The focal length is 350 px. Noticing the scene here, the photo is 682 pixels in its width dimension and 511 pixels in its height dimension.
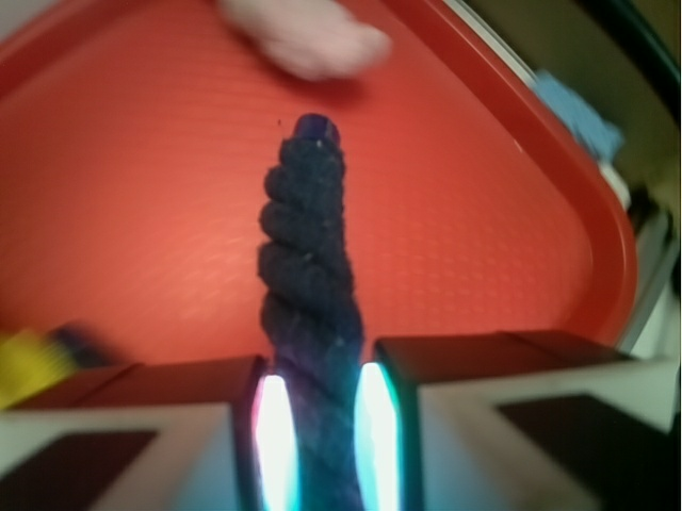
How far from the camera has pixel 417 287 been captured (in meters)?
0.170

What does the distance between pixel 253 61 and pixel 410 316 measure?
14.9 centimetres

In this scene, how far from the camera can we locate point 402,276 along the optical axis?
6.68 inches

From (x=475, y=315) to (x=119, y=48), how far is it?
0.219 meters

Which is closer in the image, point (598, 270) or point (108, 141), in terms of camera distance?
point (108, 141)

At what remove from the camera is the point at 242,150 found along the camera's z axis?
0.540ft

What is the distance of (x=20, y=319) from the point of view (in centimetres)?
13.5

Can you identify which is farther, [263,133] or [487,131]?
[487,131]

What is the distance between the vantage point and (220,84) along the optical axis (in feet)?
0.551

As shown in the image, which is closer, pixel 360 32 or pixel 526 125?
pixel 360 32

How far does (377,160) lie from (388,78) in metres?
0.050

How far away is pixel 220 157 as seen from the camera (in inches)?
6.38

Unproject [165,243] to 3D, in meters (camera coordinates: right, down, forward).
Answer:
(-0.069, -0.008, 0.151)

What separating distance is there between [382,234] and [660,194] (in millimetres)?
196

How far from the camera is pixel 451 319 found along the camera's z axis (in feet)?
0.560

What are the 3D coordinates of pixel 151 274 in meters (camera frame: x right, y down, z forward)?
(-0.073, 0.006, 0.148)

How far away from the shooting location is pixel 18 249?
0.456 ft
